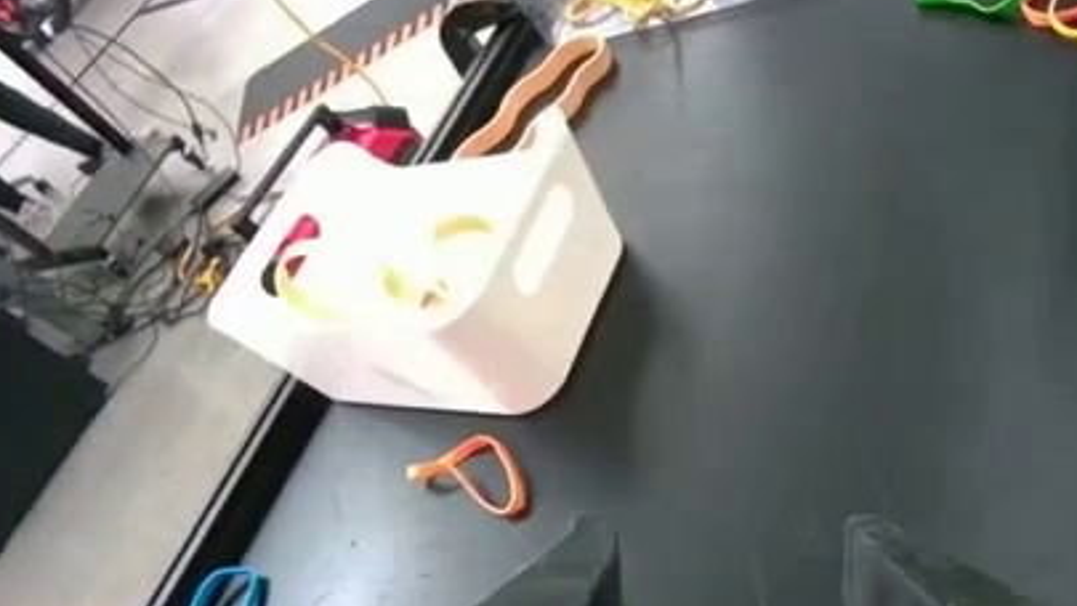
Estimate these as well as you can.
- the white basket @ (469, 354) depth value (centimeters): 38.3
- length (the white basket @ (469, 354)) (centimeters): 22.5
